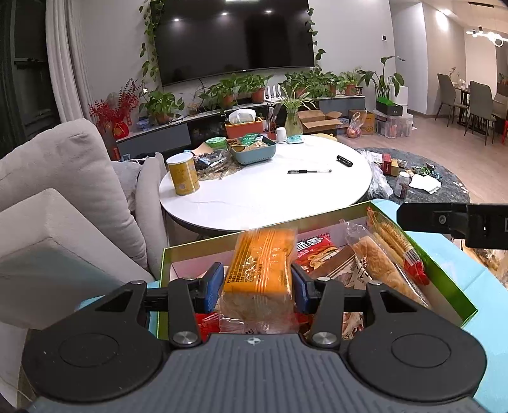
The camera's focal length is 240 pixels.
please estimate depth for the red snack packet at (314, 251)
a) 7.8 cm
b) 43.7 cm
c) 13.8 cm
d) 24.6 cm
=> d
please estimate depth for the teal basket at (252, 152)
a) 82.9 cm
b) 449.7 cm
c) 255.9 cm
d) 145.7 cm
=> a
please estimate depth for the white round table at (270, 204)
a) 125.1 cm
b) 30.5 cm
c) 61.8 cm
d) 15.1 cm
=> c
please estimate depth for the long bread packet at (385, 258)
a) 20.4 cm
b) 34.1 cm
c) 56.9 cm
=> a
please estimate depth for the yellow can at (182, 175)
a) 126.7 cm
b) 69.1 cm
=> b
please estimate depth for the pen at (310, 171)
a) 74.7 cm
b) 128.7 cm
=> a
